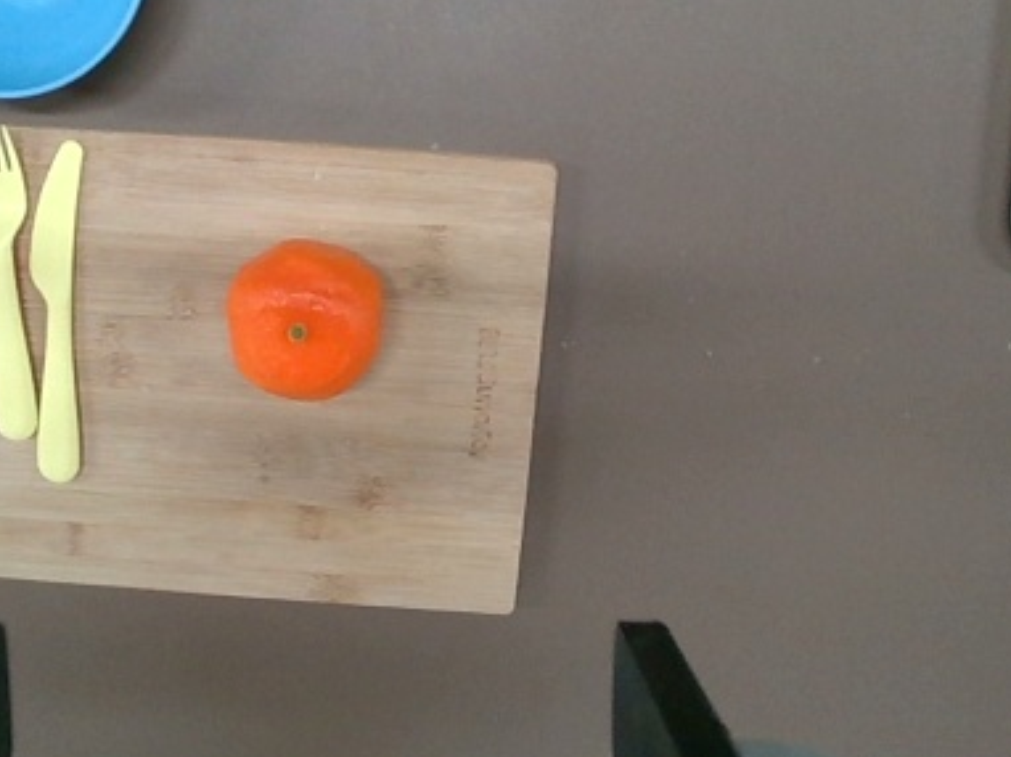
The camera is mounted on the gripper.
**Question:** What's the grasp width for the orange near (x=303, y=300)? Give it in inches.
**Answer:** 2.7

